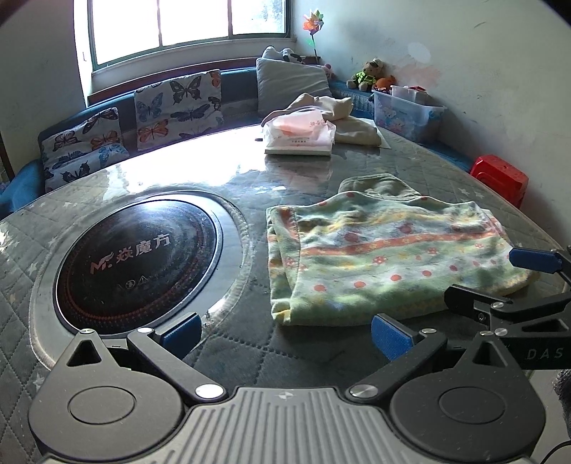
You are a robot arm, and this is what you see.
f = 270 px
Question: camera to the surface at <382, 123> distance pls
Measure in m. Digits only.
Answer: 1.52

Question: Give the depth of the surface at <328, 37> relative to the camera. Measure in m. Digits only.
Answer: 1.84

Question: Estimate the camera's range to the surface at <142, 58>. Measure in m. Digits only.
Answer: 1.64

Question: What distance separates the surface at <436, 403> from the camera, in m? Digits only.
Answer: 0.05

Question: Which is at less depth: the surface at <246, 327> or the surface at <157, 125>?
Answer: surface at <246, 327>

